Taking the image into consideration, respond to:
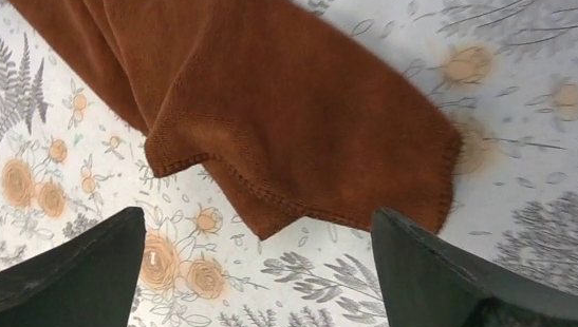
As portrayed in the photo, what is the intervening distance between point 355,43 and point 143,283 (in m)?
0.216

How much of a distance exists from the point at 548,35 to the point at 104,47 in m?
0.253

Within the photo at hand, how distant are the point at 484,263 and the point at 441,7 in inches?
6.47

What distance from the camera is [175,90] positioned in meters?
0.234

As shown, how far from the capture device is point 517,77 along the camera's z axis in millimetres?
218

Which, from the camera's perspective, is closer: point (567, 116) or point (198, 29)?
point (567, 116)

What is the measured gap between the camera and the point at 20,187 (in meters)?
0.359

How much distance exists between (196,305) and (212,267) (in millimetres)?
32

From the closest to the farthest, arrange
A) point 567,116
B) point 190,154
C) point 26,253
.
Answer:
point 567,116 < point 190,154 < point 26,253

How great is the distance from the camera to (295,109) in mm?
244

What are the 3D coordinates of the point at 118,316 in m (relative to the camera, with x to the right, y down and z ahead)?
(-0.046, 0.041, 0.120)

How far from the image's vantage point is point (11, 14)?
1.130ft

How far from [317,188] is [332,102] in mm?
45

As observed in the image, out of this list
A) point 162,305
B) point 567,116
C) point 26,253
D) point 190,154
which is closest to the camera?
point 567,116

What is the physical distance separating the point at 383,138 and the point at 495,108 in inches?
2.11

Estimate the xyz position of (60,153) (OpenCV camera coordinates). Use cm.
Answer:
(-17.4, -0.8, 33.7)

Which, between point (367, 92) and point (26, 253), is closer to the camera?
point (367, 92)

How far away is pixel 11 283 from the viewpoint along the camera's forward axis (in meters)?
0.081

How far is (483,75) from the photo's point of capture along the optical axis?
223 millimetres

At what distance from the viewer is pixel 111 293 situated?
113mm

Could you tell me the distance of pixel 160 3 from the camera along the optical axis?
0.254 metres

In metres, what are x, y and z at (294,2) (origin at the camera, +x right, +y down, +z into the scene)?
(0.003, -0.090, 0.255)

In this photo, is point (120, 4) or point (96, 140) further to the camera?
point (96, 140)
